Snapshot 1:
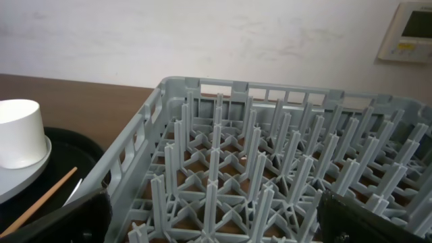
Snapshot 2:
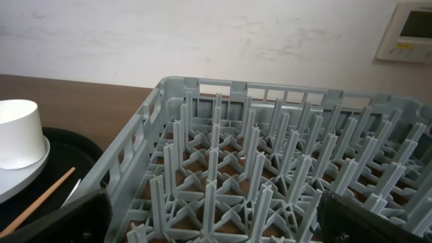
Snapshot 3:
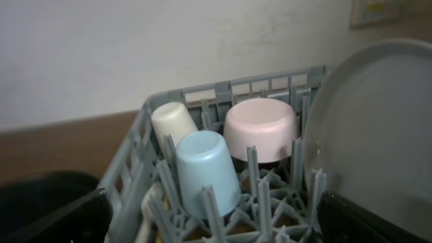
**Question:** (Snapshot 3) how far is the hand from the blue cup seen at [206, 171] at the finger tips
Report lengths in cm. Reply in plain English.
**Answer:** The gap from the gripper tips to the blue cup seen at [206, 171] is around 13.5cm.

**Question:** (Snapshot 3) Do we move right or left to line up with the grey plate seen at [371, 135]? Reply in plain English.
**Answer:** The grey plate seen at [371, 135] lies to the gripper's right.

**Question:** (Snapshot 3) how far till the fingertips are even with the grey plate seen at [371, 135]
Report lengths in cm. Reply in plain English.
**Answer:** The grey plate seen at [371, 135] lies ahead of the gripper tips, along the gripper axis, by 11.6cm.

